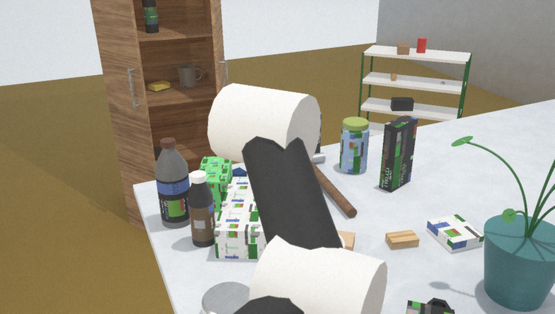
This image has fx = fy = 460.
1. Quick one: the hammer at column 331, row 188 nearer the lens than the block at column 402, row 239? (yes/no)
no
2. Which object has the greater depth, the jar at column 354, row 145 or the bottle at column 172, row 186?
the jar
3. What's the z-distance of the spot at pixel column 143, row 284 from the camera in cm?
approx. 194.1 centimetres
